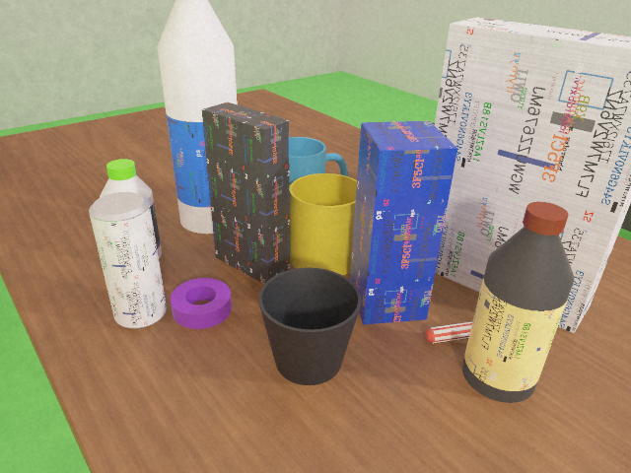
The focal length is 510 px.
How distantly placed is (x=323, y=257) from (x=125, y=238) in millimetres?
224

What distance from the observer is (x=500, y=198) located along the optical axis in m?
0.524

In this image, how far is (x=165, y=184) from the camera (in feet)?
2.647

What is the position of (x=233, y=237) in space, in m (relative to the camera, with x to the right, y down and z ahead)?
(-0.096, 0.002, 0.592)

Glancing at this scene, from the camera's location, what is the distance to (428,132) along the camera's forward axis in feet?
1.549

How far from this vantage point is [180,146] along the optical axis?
624 mm

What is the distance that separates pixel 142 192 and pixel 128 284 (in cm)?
13.5

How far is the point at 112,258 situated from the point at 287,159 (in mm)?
198

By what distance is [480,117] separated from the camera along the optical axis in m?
0.504

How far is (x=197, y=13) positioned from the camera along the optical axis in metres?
0.561

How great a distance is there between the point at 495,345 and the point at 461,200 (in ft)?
0.599

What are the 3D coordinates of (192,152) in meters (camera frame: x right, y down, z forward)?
(-0.150, -0.103, 0.623)

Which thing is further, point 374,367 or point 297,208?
point 297,208

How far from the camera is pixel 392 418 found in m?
0.434

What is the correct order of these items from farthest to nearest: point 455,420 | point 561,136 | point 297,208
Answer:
point 297,208 → point 561,136 → point 455,420

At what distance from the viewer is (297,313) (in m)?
0.500

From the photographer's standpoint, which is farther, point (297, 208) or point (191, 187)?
point (191, 187)

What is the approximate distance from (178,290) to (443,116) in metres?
0.335

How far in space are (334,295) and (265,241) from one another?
0.112 metres

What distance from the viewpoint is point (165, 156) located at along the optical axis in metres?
0.905

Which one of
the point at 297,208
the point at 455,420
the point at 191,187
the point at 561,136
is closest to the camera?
the point at 455,420

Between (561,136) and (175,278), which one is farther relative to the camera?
(175,278)

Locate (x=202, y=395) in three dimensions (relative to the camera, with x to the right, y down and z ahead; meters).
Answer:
(-0.100, 0.141, 0.450)
